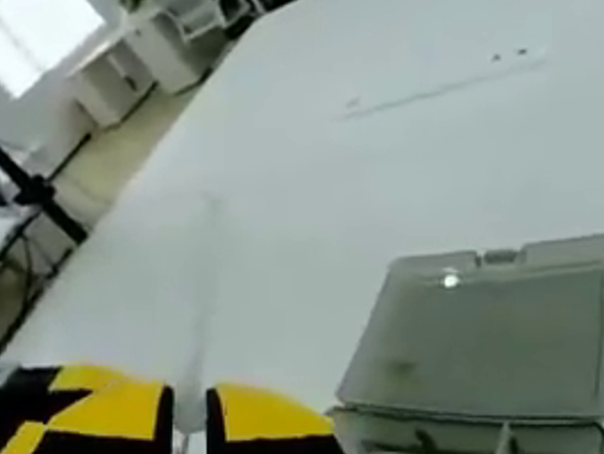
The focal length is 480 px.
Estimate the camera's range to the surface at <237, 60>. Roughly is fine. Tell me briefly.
The surface at <237, 60> sits 1.03 m from the camera.
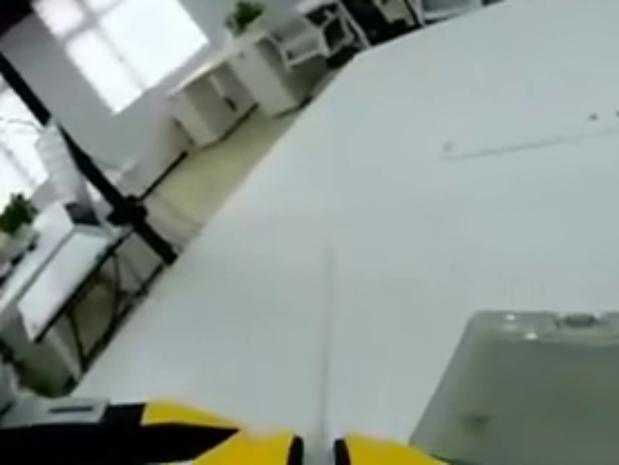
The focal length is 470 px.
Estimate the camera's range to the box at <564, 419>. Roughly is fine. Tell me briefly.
The box at <564, 419> sits 0.23 m from the camera.
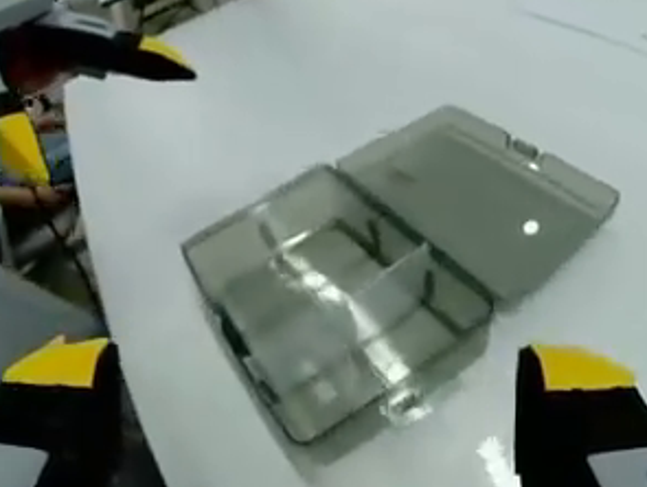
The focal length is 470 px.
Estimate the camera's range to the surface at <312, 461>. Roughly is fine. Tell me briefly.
The surface at <312, 461> sits 0.22 m from the camera.
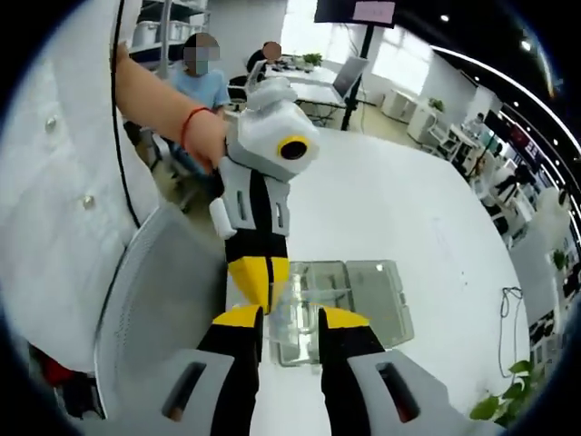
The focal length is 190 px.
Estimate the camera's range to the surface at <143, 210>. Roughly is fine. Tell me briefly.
The surface at <143, 210> sits 0.19 m from the camera.
